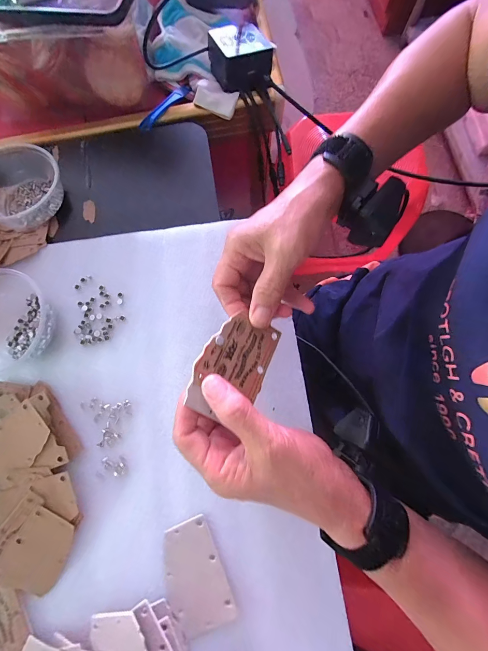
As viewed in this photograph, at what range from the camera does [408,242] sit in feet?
3.968

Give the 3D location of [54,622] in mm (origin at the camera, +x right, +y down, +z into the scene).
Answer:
(-174, 266, 296)

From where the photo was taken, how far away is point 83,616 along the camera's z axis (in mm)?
294

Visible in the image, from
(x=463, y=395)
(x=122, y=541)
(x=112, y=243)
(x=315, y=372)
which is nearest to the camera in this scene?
(x=463, y=395)

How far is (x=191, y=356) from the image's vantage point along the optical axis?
32.4 centimetres

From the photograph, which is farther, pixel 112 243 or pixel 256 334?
pixel 112 243

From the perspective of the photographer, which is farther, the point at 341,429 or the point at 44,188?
the point at 44,188

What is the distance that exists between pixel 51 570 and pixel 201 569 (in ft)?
0.469

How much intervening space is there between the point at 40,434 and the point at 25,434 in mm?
15

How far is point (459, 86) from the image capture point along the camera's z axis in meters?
0.242

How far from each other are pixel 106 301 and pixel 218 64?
387mm

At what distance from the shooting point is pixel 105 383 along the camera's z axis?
0.323m

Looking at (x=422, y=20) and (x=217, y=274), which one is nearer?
(x=217, y=274)

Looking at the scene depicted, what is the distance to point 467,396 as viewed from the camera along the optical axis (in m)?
0.218

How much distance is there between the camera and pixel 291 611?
30.6 centimetres

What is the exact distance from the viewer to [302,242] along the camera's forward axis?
0.212 metres

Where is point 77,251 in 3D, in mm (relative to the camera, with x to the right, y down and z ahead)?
(-207, -96, 346)

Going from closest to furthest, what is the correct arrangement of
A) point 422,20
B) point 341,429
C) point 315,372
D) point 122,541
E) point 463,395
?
point 463,395
point 341,429
point 122,541
point 315,372
point 422,20

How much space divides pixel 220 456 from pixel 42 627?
0.860ft

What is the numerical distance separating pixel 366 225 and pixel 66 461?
0.358 metres

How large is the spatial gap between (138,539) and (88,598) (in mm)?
61

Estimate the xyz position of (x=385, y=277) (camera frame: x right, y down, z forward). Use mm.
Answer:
(189, -69, 387)

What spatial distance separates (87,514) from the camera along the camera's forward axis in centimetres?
30.8
